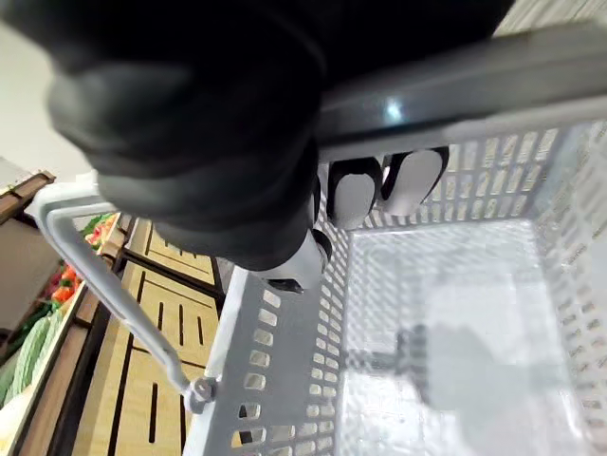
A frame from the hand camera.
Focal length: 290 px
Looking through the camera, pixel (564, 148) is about 9 inches away.
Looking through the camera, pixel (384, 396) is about 11 inches away.
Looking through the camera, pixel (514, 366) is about 10 inches away.
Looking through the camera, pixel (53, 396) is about 23 inches away.
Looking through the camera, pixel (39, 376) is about 23 inches away.
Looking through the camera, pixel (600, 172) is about 8 inches away.
